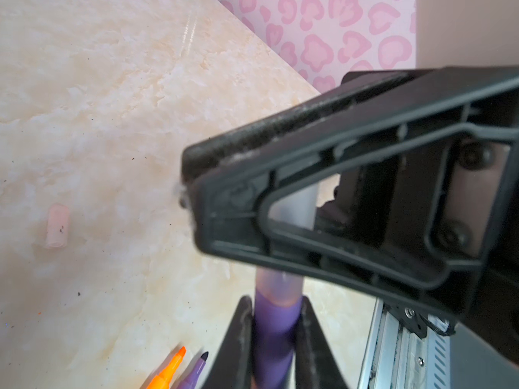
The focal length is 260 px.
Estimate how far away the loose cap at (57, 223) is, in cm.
24.2
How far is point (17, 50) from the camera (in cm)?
33.5
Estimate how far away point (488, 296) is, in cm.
7.1
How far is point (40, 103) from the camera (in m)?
0.310
